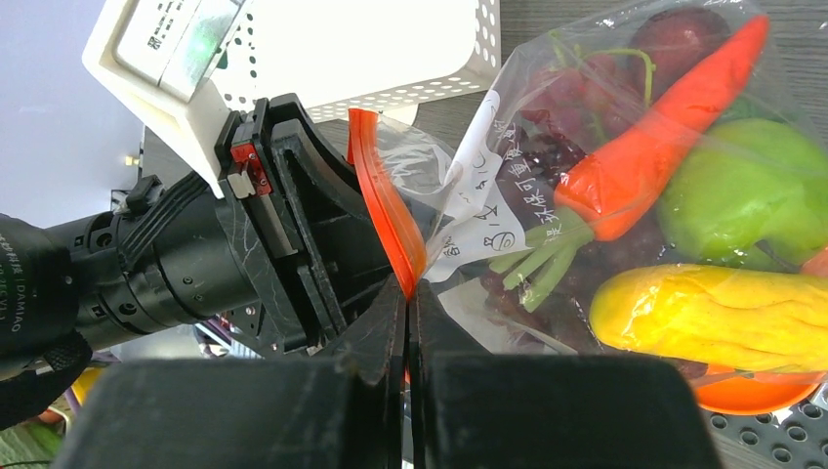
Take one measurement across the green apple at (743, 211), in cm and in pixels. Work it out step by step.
Actual size ≈ 7.3 cm
Opposite edges: (743, 119), (743, 265)
Size in pixels = 265 - 119 = 146 px
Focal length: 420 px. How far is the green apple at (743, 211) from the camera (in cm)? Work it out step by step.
Depth = focal length · actual size / size in pixels = 420 · 7.3 / 146 = 21.0 cm
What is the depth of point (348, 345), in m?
0.085
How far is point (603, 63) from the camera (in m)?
0.259
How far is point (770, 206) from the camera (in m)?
0.187
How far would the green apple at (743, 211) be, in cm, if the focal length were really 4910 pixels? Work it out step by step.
Depth = focal length · actual size / size in pixels = 4910 · 7.3 / 146 = 245.5 cm
